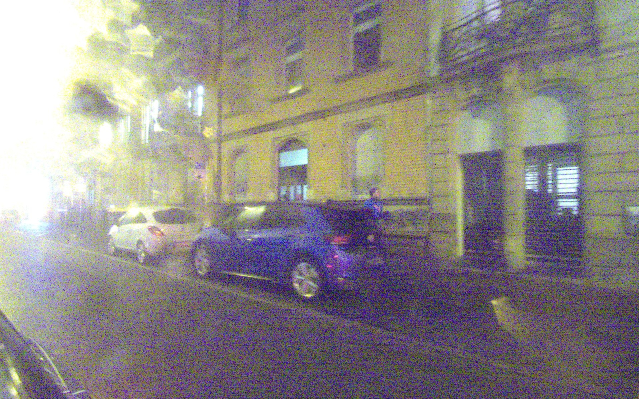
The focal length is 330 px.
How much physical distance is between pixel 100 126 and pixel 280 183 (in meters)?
19.6

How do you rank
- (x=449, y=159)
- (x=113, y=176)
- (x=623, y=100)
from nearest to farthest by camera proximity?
1. (x=623, y=100)
2. (x=449, y=159)
3. (x=113, y=176)

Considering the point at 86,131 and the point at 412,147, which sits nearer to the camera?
the point at 412,147

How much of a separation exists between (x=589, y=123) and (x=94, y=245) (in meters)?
16.0

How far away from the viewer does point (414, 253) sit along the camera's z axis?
7.85 m

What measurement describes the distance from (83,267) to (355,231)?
7.36 m

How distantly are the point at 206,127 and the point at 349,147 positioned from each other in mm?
7389

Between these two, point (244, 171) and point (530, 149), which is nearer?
point (530, 149)

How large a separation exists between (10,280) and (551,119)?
37.7 feet

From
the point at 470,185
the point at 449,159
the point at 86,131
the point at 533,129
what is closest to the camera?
the point at 533,129

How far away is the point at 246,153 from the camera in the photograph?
12692mm

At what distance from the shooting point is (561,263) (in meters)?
6.61

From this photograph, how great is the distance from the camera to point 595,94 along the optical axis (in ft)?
18.8

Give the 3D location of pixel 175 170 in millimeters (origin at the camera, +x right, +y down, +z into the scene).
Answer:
(-6377, -1264, 15211)

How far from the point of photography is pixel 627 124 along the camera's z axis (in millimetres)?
5472

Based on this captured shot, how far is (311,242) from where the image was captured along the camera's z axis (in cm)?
495

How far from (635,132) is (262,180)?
9431 millimetres

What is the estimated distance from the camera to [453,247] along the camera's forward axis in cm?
716

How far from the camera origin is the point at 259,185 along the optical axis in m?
11.8

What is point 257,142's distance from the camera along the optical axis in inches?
470

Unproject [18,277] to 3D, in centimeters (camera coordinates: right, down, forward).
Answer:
(-651, 168, 730)

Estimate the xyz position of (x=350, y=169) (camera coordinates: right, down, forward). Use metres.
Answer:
(1.01, -0.79, 9.40)

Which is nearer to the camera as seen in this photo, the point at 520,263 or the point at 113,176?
the point at 520,263
